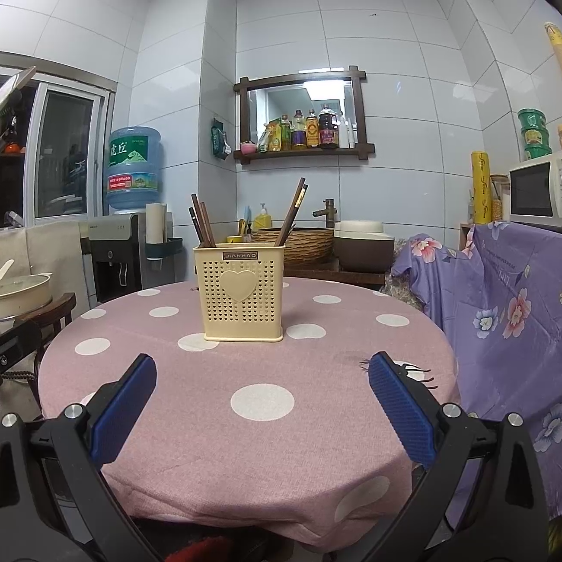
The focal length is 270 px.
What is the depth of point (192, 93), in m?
1.041
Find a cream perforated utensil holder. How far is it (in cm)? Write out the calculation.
Location: (240, 293)
Opposite edges: (199, 292), (281, 292)
Size in pixels = 281 − 199 = 82 px
Physical size ≈ 13.0 cm
Distance from the camera = focal length × physical size / size in pixels = 270 × 13.0 / 82 = 42.8 cm
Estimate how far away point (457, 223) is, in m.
1.129
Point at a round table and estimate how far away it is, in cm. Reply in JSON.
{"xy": [244, 415], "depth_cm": 25.4}
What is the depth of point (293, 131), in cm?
124.4
